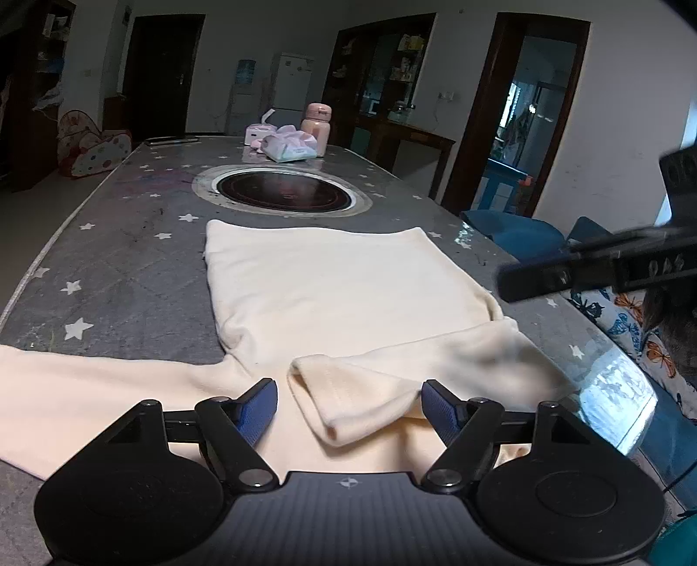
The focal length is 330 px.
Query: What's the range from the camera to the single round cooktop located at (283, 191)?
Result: Approx. 53 centimetres.
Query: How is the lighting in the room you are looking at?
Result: Rather dim, with the background darker
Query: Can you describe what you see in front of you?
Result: A cream-coloured garment with one sleeve folded over lies on a grey star-patterned table, with black gripper parts in front and a room with dark-framed doors behind.
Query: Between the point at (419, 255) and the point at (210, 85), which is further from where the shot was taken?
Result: The point at (210, 85).
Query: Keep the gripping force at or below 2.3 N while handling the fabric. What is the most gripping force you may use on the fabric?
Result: 2.3 N
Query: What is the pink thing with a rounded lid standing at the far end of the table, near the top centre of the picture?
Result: A pink bottle
